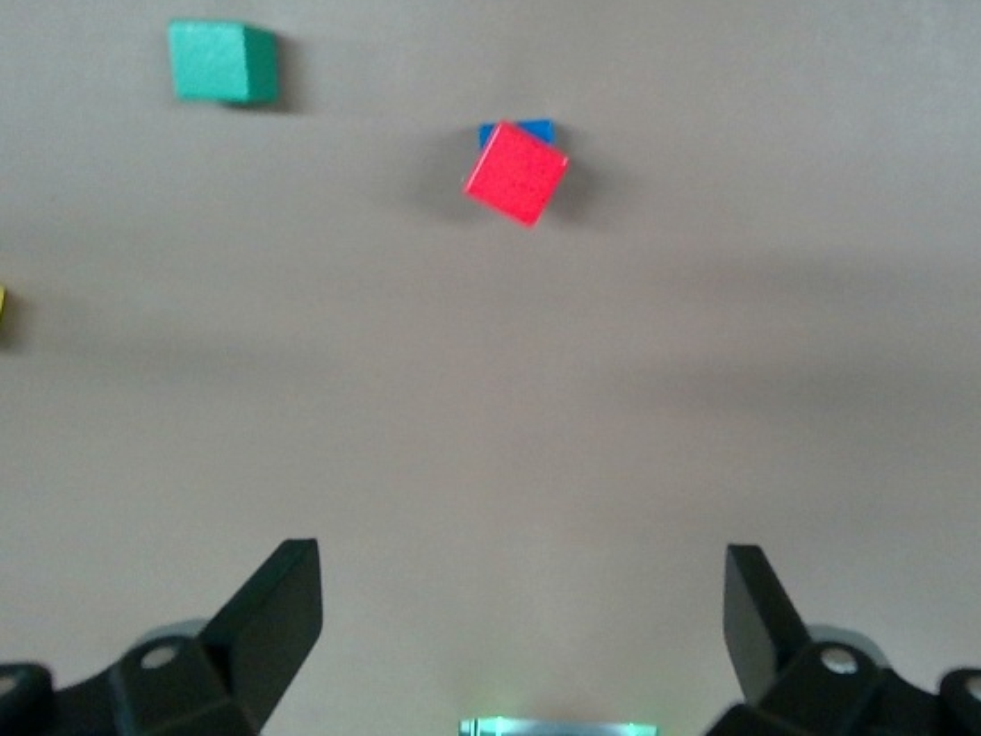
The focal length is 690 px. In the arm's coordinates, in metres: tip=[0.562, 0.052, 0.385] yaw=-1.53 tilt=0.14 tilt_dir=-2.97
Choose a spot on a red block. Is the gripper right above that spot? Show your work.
Red block: pixel (518, 173)
Where the gripper would land: (546, 261)
Offset right in the picture: about -0.016 m
Offset up in the picture: about 0.074 m
Picture right, in the arm's axes = (cos(yaw), sin(yaw)) = (cos(-1.53), sin(-1.53)) = (0.041, -0.999)
Picture up, in the arm's axes = (-sin(yaw), cos(yaw)) = (0.999, 0.041)
Move = offset right * picture right + offset up * picture up = -0.016 * (0.041, -0.999) + 0.074 * (0.999, 0.041) = (0.073, 0.019) m
Target = tip + move = (0.562, 0.052) + (0.073, 0.019) = (0.635, 0.071) m
Length of the move = sqrt(0.073^2 + 0.019^2) = 0.075 m
Lined up (within 0.02 m)? 0.075 >= 0.02, so no
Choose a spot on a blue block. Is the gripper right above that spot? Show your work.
Blue block: pixel (541, 129)
Where the gripper would land: (546, 261)
Offset right in the picture: about -0.002 m
Offset up in the picture: about 0.100 m
Picture right, in the arm's axes = (cos(yaw), sin(yaw)) = (cos(-1.53), sin(-1.53)) = (0.041, -0.999)
Picture up, in the arm's axes = (-sin(yaw), cos(yaw)) = (0.999, 0.041)
Move = offset right * picture right + offset up * picture up = -0.002 * (0.041, -0.999) + 0.100 * (0.999, 0.041) = (0.100, 0.006) m
Target = tip + move = (0.562, 0.052) + (0.100, 0.006) = (0.662, 0.058) m
Length of the move = sqrt(0.100^2 + 0.006^2) = 0.100 m
Lined up (within 0.02 m)? 0.100 >= 0.02, so no
